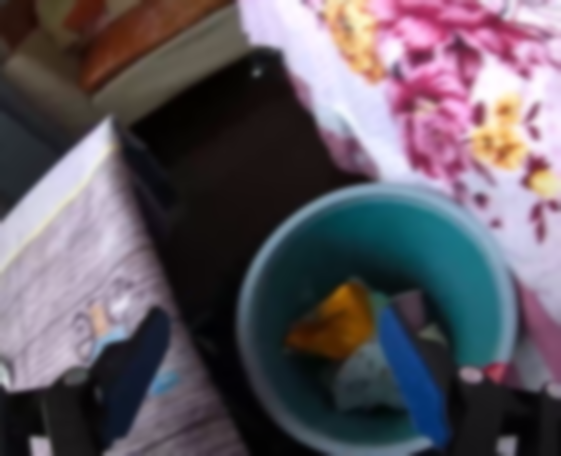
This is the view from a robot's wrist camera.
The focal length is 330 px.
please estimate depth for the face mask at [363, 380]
Maybe 306 millimeters.

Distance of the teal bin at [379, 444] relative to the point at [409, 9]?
Best guess: 349 millimeters.

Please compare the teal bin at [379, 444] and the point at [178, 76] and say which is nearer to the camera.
Going with the teal bin at [379, 444].

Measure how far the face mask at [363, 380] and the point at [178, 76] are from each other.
That's roughly 1069 millimeters.

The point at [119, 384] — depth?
Estimated at 72 millimeters.

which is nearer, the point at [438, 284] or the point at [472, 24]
The point at [472, 24] is the nearer one.

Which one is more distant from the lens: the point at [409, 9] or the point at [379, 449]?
The point at [409, 9] is the farther one.

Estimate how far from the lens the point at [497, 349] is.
Around 197 millimeters.

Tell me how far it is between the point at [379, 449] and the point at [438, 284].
That's roughly 226 millimeters.

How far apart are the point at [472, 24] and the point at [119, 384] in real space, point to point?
Around 298 millimeters, point to point.

